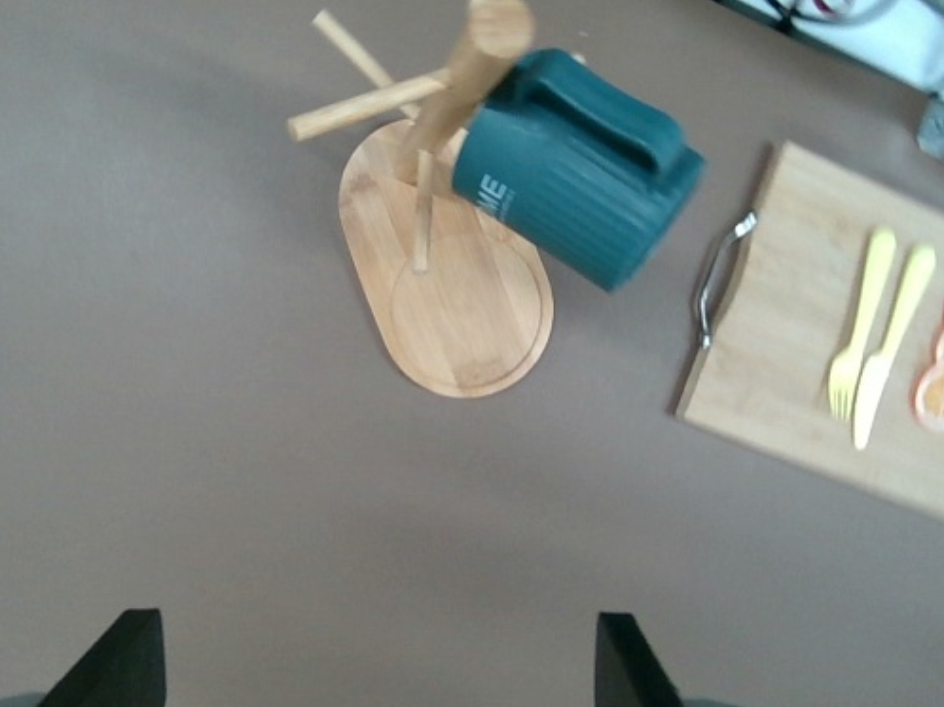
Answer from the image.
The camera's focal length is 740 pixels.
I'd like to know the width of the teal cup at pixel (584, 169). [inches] 4.0in
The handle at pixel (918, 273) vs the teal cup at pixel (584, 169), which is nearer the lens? the teal cup
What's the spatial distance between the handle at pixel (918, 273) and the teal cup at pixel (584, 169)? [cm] 44.7cm
